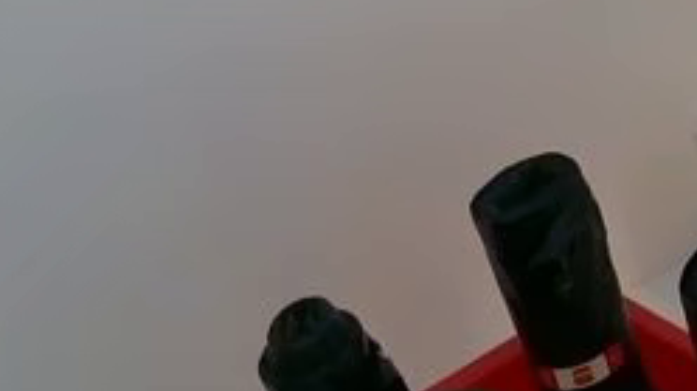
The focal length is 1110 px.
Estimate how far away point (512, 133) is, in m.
0.58
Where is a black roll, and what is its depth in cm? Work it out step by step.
Location: (541, 223)
Opposite edges: (535, 365), (627, 329)
Span in the image = sqrt((627 - 535)**2 + (365 - 329)**2) = 99 px
Actual span ~ 3.7 cm
Distance from the camera = focal length * actual span / span in the image = 1110 * 3.7 / 99 = 41.5 cm
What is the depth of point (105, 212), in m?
0.49
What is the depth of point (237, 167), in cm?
51.3
